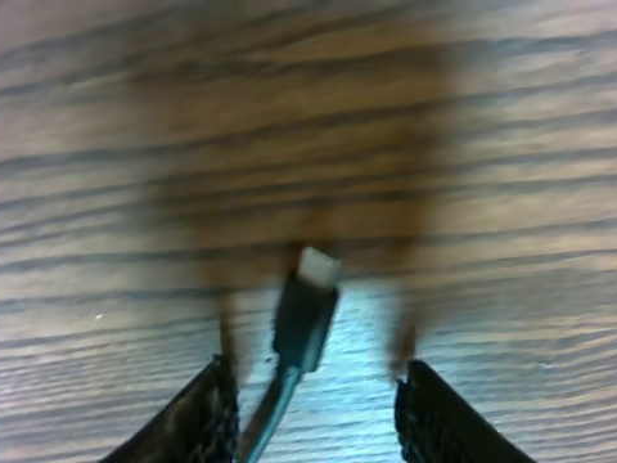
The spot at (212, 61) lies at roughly 7.5 centimeters from the camera.
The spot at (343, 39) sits 7.3 centimeters from the camera.
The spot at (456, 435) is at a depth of 6.1 centimeters.
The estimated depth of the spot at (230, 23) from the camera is 7.3 centimeters.
